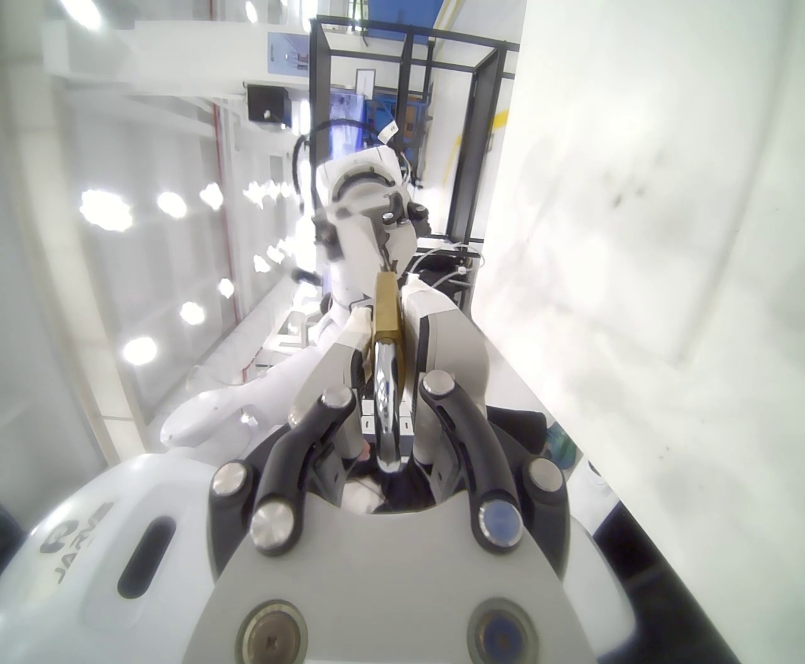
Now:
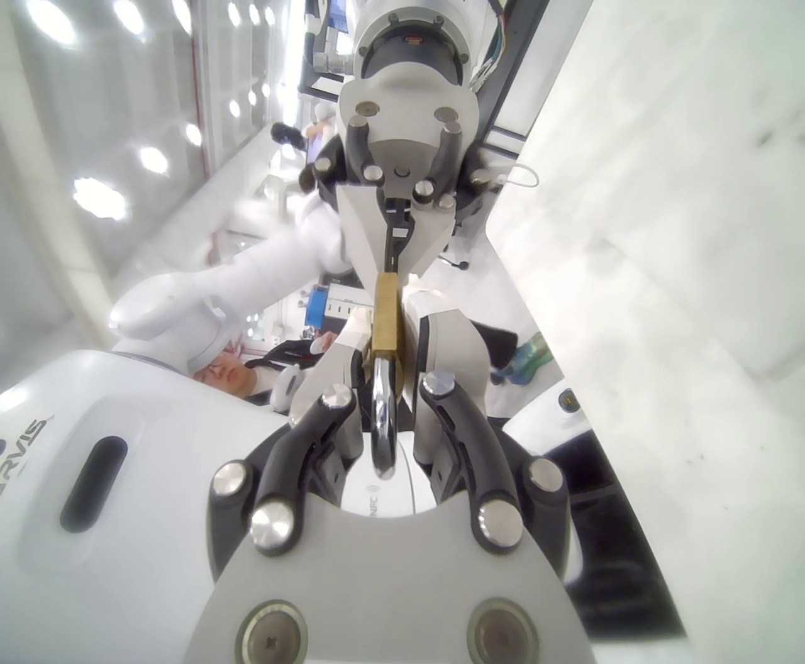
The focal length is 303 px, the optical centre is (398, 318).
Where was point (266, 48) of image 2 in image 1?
[284, 215]
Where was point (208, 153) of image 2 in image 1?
[239, 302]
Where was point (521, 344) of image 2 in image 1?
[549, 425]
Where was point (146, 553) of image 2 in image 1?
[188, 621]
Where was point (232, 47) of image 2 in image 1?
[256, 218]
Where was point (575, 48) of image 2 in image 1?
[498, 176]
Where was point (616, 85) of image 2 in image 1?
[527, 193]
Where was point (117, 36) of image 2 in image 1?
[162, 220]
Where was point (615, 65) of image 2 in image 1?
[523, 181]
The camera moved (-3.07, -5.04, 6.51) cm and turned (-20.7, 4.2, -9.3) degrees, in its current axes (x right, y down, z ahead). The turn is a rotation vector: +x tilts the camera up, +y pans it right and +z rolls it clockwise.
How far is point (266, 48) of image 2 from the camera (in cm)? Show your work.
Same point in image 1: (284, 215)
Lens distortion: too large to triangulate
Depth ≈ 429.9 cm
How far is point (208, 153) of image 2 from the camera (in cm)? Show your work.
Same point in image 1: (239, 302)
Lens distortion: small
With the camera's turn undone = (239, 302) rotated by (20.7, -4.2, 9.3) degrees = (205, 149)
Shift in y = 149 - 153 = -4 px, too small to triangulate
Depth ≈ 454.2 cm
